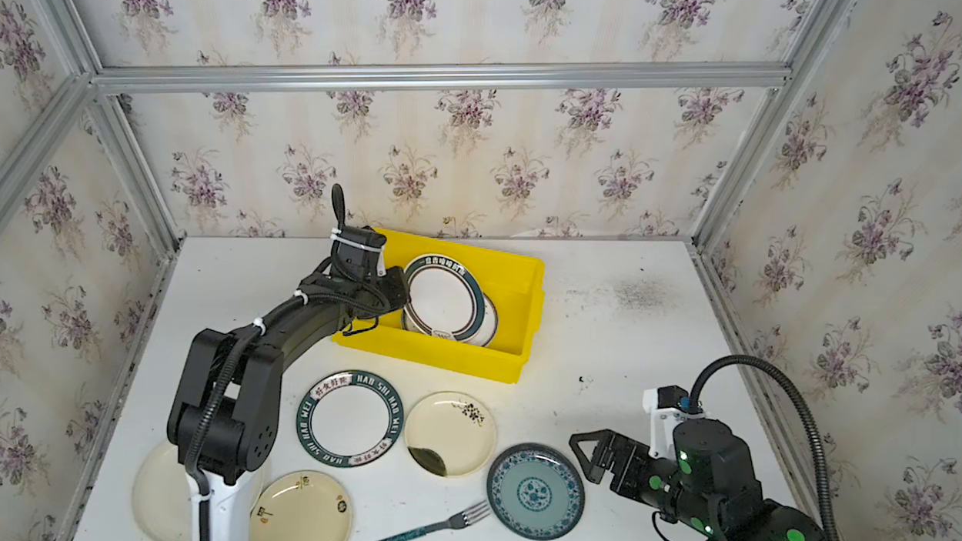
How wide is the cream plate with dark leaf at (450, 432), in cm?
14.7
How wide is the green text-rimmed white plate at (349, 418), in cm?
17.1
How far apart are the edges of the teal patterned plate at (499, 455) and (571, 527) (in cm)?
14.8
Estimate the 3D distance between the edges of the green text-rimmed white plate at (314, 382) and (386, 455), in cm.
18.3
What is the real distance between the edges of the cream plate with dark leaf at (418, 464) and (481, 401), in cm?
15.2
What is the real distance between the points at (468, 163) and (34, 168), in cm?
74.7
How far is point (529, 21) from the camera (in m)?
0.97
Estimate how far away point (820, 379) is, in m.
0.96
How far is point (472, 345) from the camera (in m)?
1.02
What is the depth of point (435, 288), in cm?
107.3
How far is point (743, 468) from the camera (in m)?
0.56
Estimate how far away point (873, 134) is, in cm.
85.2
